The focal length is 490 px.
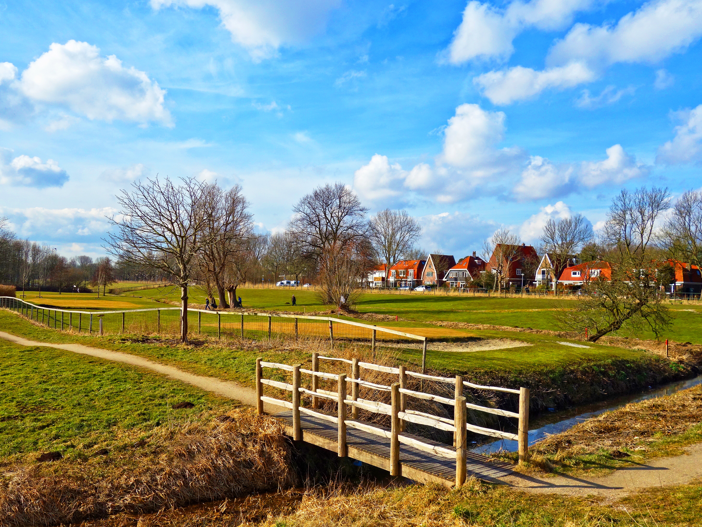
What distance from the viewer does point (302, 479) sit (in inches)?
362

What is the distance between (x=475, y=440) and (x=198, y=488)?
7.29 meters

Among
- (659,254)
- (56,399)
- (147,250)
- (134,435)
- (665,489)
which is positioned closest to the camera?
(665,489)

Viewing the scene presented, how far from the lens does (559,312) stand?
33.9m

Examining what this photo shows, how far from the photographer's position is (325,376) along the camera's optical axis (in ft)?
29.8

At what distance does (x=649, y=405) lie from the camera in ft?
44.9

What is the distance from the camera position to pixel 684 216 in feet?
194

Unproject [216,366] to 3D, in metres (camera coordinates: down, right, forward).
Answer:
(3.22, -4.20, 15.09)

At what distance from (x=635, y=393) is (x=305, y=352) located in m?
13.1

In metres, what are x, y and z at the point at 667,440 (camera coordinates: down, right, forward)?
(3.33, 5.94, 9.30)

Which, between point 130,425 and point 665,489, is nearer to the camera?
point 665,489

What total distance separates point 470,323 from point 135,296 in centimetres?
5257

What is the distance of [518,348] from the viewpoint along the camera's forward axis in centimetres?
2307

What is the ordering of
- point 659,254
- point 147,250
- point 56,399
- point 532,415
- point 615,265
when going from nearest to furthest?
1. point 56,399
2. point 532,415
3. point 147,250
4. point 615,265
5. point 659,254

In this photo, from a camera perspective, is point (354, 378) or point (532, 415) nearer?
point (354, 378)

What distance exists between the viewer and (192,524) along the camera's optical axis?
23.6ft

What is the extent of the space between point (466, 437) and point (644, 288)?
2226 cm

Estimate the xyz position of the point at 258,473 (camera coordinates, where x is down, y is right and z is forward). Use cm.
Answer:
(379, -168, 873)

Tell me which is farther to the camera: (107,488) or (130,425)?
(130,425)

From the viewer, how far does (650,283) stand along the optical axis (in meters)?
25.1

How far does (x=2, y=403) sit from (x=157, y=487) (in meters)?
5.63

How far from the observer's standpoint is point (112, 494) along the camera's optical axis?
7.45 metres

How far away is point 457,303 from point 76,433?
1981 inches
